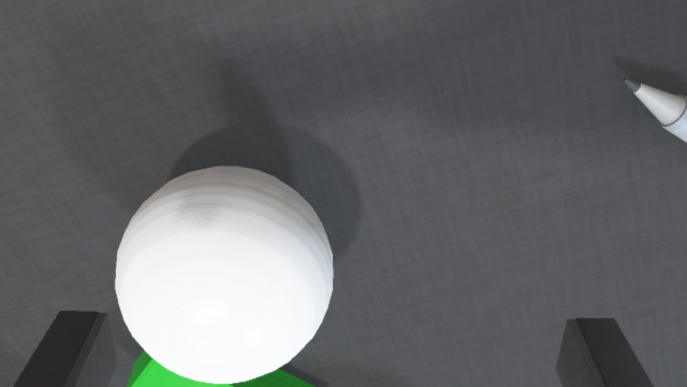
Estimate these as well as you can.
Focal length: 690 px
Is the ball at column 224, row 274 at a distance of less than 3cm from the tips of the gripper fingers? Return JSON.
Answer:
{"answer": false}
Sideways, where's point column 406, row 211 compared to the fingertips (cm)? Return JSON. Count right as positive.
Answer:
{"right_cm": 2.0}
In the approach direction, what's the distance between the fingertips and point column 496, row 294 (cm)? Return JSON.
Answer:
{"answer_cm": 8.4}
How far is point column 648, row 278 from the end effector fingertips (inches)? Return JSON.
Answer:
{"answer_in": 5.4}
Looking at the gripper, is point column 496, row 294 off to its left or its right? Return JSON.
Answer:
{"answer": "right"}
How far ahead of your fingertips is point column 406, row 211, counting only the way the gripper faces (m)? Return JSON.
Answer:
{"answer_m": 0.083}
